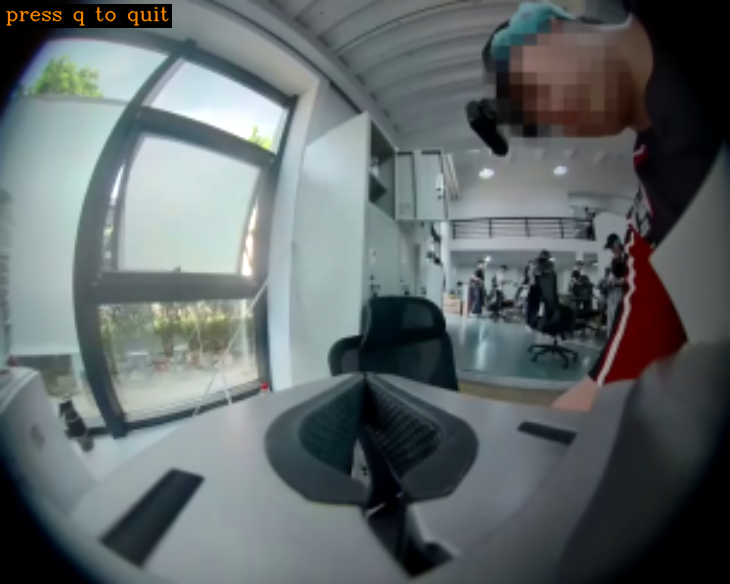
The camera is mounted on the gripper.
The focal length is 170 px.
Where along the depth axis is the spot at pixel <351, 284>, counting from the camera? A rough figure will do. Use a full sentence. From where the picture was taken, the spot at pixel <351, 284> is about 592 mm away.
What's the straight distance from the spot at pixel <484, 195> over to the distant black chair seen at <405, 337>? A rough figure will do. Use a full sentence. Taking depth into account, the spot at pixel <484, 195> and the distant black chair seen at <405, 337> are 6472 mm apart.
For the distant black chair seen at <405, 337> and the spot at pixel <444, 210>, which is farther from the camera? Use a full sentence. From the camera's viewpoint, the farther of the distant black chair seen at <405, 337> and the spot at pixel <444, 210> is the spot at pixel <444, 210>.
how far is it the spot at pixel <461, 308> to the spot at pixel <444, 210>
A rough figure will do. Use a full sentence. From the spot at pixel <461, 308> to the spot at pixel <444, 210> it is 4775 mm.
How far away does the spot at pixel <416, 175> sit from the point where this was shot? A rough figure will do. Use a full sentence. The scene depth at the spot at pixel <416, 175> is 773 mm.
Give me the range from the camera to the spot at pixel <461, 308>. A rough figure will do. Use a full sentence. In this image, the depth of the spot at pixel <461, 308> is roughly 4737 mm.
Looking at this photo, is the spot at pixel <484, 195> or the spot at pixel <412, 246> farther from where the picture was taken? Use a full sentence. Looking at the spot at pixel <484, 195> and the spot at pixel <412, 246>, the one further back is the spot at pixel <484, 195>.
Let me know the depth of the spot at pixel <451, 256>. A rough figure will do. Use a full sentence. Relative to the camera, the spot at pixel <451, 256> sits at a depth of 5484 mm.
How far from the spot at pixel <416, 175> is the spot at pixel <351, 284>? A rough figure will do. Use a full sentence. From the spot at pixel <351, 284> to the spot at pixel <416, 175> it is 674 mm.
